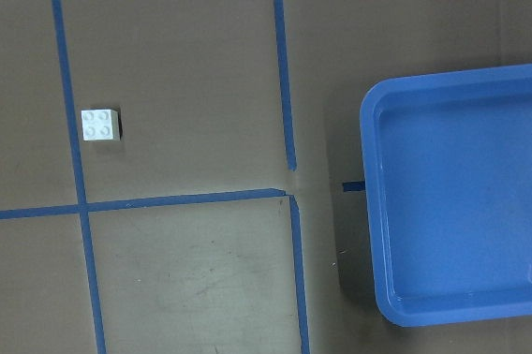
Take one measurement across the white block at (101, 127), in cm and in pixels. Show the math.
True size ≈ 3.4 cm
Edges: (101, 109), (101, 140)
Apparent size = 140 - 109 = 31 px
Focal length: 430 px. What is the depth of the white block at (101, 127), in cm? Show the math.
Depth = focal length × true size / apparent size = 430 × 3.4 / 31 = 47.2 cm
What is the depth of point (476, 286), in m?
0.507
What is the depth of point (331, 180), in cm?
49.7
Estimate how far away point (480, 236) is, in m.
0.500
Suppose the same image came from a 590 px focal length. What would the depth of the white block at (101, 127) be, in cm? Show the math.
Depth = focal length × true size / apparent size = 590 × 3.4 / 31 = 64.7 cm
